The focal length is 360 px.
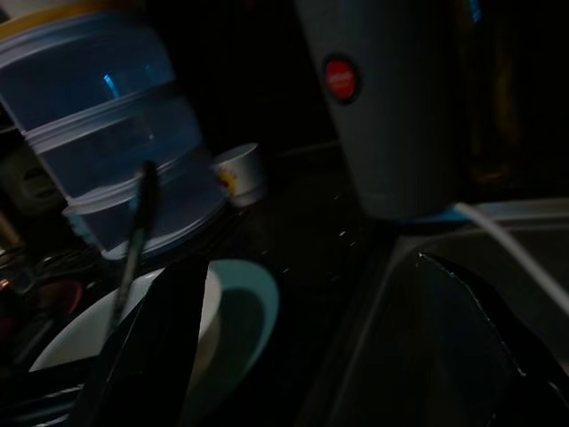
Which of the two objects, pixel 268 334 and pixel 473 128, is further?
pixel 473 128

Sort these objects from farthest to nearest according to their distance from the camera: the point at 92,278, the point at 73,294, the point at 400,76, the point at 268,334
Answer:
the point at 92,278, the point at 73,294, the point at 400,76, the point at 268,334

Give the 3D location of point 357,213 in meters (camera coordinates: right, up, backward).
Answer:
(0.088, -0.007, -0.428)

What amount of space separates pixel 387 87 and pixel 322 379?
24.5 centimetres

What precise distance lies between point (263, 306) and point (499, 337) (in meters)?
0.243

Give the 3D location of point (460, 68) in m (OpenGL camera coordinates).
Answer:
(0.164, 0.129, -0.332)

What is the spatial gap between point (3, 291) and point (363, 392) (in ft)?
1.341

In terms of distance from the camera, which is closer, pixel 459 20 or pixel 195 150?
pixel 459 20

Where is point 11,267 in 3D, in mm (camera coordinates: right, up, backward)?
(-346, -76, -450)

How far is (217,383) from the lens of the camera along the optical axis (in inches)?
9.72

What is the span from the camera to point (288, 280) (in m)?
0.354

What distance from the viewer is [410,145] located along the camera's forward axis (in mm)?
340

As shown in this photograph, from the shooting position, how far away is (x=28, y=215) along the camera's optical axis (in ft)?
2.322

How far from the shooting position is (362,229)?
15.44 inches

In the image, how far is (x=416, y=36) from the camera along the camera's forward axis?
0.299 meters

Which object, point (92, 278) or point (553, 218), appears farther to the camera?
point (92, 278)

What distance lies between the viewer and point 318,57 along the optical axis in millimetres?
337

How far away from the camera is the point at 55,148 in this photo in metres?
0.493

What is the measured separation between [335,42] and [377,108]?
0.228 ft

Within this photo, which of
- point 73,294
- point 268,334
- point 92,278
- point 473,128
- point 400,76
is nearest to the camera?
point 268,334

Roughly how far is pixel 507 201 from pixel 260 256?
26.8 cm

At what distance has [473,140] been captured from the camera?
1.209 ft

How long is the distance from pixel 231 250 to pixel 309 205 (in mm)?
124
